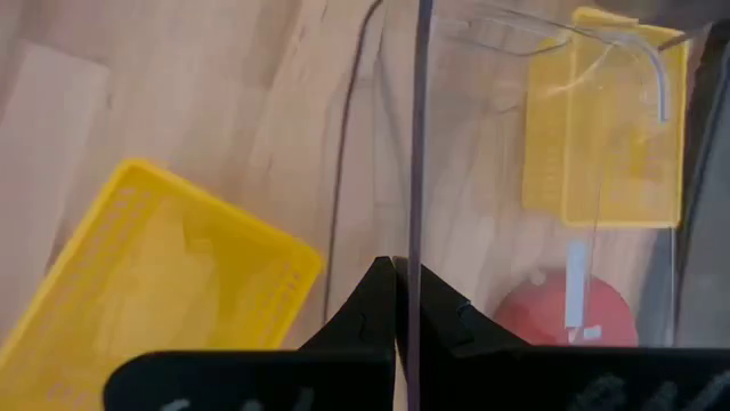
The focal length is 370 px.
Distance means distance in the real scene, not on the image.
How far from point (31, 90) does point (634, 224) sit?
42.9cm

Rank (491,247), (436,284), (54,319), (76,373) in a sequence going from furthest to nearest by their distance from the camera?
1. (491,247)
2. (76,373)
3. (54,319)
4. (436,284)

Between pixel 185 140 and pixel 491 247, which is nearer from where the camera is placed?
pixel 185 140

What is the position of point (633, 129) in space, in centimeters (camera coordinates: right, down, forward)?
(22.4, -6.5, 30.3)

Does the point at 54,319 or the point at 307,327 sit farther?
the point at 307,327

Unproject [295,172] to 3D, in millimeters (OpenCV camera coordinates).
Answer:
(-46, -24, 258)

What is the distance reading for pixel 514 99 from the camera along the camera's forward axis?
30.8 cm

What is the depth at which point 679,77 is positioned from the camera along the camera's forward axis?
0.30 metres

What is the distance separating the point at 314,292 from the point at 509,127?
0.21 m

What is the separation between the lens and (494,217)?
1.009 feet

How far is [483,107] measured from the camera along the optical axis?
299 millimetres

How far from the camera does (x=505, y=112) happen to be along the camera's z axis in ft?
1.00

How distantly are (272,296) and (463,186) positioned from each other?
0.552ft

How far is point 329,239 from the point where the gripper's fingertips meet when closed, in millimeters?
162

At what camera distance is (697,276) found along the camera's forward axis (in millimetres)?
386

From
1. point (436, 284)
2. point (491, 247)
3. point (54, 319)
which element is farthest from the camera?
point (491, 247)

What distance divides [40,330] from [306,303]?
5.84 inches

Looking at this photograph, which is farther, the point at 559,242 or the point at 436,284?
the point at 559,242

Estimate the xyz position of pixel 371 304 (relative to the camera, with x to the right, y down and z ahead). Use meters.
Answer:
(0.002, 0.019, 0.075)

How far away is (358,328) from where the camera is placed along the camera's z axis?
6.5 centimetres

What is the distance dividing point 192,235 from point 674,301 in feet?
1.50

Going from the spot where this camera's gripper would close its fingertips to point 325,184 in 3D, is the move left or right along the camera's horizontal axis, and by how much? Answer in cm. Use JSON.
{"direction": "left", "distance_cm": 3.7}

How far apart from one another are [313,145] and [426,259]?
0.12 m

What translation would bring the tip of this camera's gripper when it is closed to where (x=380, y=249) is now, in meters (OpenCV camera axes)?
(0.003, 0.013, 0.170)

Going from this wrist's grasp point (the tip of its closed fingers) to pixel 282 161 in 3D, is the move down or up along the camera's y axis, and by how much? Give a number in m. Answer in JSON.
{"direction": "up", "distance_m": 0.050}

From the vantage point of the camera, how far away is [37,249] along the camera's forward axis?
215 mm

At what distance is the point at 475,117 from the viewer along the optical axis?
297mm
